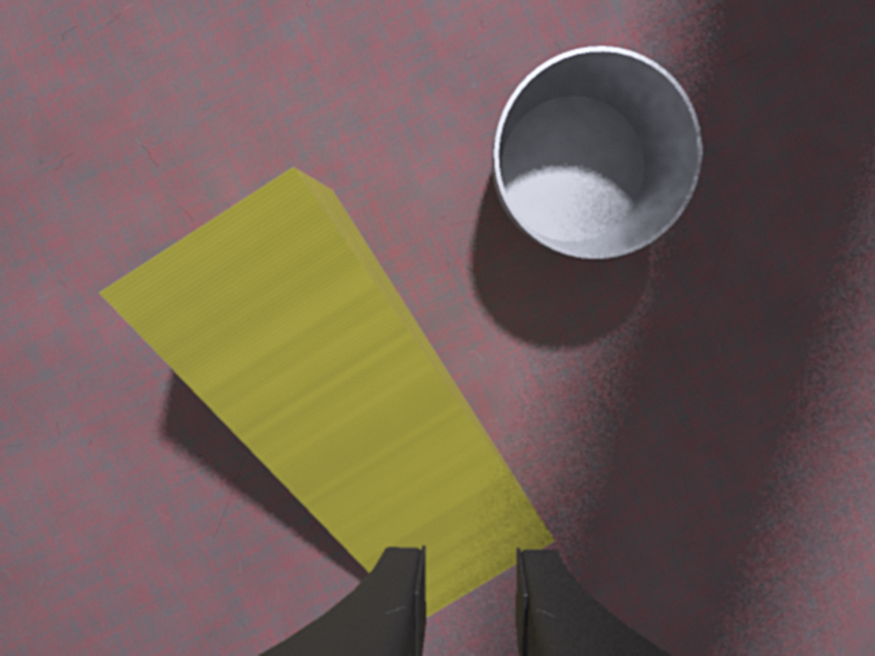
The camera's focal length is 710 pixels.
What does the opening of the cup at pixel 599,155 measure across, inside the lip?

Approx. 5.4 centimeters

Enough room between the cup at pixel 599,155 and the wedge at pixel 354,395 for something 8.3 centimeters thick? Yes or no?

No

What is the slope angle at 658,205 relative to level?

Approx. 84 degrees

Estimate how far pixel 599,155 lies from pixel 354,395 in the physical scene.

Approx. 11.0 centimeters

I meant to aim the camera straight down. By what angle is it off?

Approx. 6 degrees

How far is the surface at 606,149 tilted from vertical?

Approx. 90 degrees

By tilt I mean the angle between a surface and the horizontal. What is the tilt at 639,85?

Approx. 85 degrees

